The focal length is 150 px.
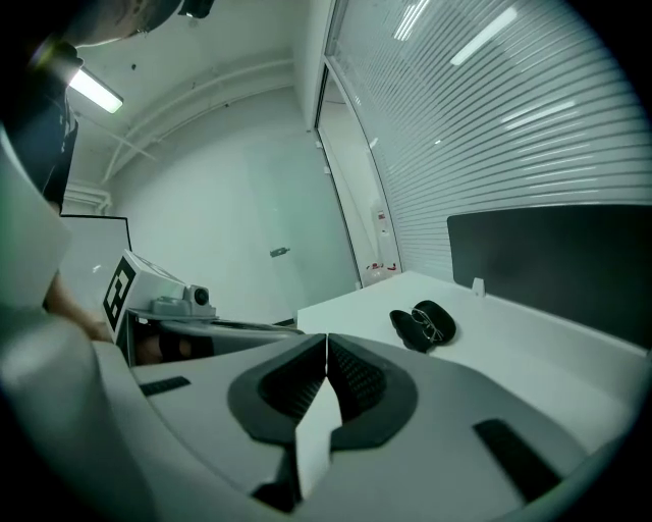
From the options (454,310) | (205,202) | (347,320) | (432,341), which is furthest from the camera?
(205,202)

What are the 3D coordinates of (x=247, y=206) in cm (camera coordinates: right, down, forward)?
(-85.1, -60.1, 152.0)

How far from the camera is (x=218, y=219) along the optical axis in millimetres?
1518

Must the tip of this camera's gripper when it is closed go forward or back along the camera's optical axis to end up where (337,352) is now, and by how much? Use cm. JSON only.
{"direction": "back", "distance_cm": 2.2}

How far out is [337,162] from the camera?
1.703 meters

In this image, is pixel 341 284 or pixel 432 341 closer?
pixel 432 341

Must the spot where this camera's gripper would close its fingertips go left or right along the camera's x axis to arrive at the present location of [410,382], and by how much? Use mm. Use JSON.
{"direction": "right", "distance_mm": 38}

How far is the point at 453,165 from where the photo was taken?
329mm

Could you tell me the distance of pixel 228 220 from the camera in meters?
1.527

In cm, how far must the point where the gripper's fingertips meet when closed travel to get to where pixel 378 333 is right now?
33.7

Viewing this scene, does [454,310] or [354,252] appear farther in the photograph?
[354,252]

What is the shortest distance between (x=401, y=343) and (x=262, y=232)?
1.591 metres

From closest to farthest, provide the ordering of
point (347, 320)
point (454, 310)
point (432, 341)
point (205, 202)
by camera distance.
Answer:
1. point (432, 341)
2. point (454, 310)
3. point (347, 320)
4. point (205, 202)

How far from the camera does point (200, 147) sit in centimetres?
139.3

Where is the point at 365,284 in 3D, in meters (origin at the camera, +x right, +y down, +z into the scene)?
(0.473, 0.277, 1.751)

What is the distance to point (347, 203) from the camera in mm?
1693

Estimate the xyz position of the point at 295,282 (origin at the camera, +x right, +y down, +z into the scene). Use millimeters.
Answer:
(-314, 234, 1633)

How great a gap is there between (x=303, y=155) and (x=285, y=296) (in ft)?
5.184

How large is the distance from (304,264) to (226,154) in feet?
5.391

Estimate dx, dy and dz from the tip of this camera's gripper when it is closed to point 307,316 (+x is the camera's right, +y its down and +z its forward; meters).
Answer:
(-0.064, 0.169, 0.486)

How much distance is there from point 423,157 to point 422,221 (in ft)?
0.803

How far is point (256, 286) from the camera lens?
1627 millimetres

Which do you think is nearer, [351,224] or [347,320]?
[347,320]

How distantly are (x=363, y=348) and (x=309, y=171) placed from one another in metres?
1.772

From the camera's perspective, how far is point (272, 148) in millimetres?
1465

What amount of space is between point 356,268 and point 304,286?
1.965 feet

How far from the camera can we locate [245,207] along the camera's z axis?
1.520m
